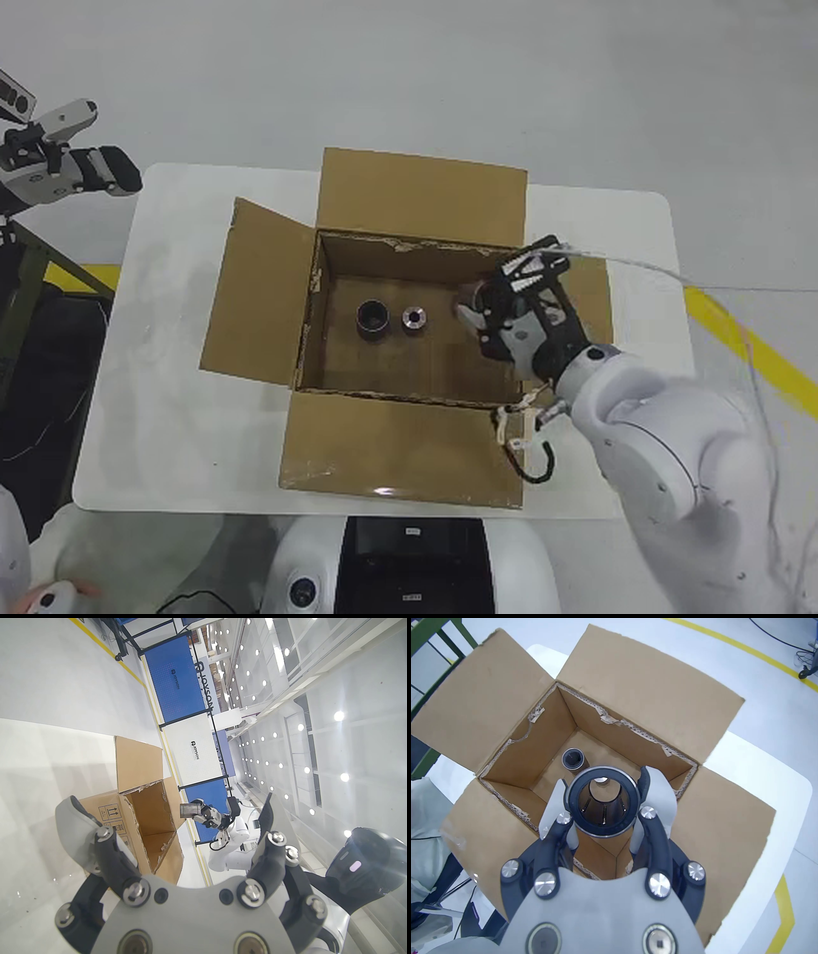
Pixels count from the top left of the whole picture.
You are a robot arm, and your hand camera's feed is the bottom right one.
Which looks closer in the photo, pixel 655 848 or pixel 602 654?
pixel 655 848

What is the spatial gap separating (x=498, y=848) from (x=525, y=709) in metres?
0.236

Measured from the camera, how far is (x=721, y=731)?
22.0 centimetres

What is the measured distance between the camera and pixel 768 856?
1.087ft

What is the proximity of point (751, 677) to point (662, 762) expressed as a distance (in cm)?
157.4

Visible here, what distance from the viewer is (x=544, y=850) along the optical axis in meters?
0.073

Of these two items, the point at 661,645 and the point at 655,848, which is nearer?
the point at 655,848

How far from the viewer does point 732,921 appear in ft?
1.022

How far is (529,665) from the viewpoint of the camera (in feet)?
0.831

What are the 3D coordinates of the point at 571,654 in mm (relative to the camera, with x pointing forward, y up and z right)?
(270, 234, -71)

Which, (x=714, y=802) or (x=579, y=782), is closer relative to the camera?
(x=579, y=782)

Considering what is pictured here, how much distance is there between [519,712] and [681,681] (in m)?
0.277

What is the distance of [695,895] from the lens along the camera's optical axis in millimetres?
63

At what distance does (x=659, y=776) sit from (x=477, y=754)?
0.978ft

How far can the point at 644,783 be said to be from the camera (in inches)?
4.09

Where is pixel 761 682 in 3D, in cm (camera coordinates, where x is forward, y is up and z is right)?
(110.1, 80.5, 124.8)

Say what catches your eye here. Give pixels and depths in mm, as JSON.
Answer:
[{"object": "metal cylinder", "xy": [603, 830], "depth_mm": 100}]

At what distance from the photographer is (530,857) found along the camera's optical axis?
78 millimetres
